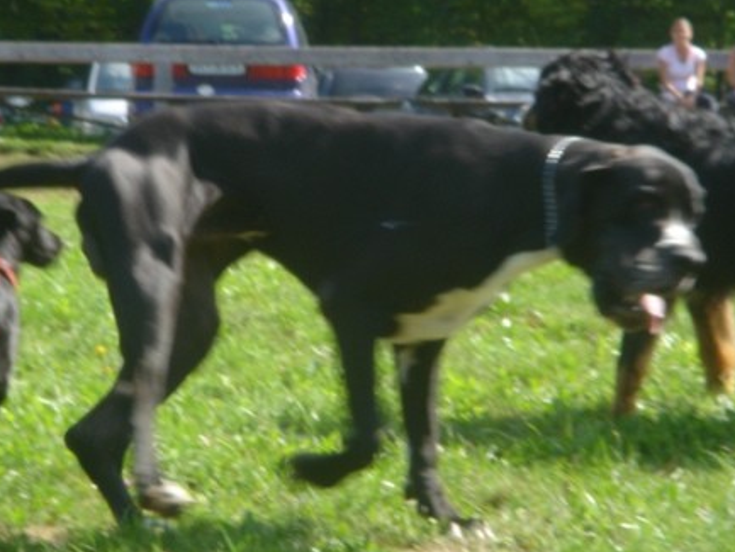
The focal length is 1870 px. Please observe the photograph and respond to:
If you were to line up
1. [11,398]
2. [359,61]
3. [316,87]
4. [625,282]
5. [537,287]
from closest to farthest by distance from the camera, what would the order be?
1. [625,282]
2. [11,398]
3. [537,287]
4. [359,61]
5. [316,87]

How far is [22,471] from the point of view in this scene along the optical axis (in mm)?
6568

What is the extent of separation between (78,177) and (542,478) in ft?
6.36

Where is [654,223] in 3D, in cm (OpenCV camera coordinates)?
(85, -16, 557)

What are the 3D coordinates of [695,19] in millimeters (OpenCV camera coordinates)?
(6204, -4856, 35622)

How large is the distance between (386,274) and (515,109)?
41.8 feet

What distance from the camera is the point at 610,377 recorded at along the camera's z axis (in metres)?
8.34

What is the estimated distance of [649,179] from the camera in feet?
18.1

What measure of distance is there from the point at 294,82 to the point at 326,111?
12727 millimetres

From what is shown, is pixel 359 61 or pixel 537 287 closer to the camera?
pixel 537 287

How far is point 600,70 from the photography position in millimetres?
7829

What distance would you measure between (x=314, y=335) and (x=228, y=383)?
108cm

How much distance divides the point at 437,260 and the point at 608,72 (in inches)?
96.3

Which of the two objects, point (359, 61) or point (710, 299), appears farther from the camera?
point (359, 61)

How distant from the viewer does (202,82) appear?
18676mm

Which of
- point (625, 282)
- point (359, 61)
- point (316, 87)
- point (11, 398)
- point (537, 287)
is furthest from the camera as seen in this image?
point (316, 87)

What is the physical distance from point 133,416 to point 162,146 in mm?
870

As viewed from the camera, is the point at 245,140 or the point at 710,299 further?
the point at 710,299

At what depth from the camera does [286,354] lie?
28.7ft

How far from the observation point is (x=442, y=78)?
23.9 metres

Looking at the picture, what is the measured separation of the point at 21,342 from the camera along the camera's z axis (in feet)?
28.9

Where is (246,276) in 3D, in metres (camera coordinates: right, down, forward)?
(-0.68, 0.00, 10.49)

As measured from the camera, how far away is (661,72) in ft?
54.1
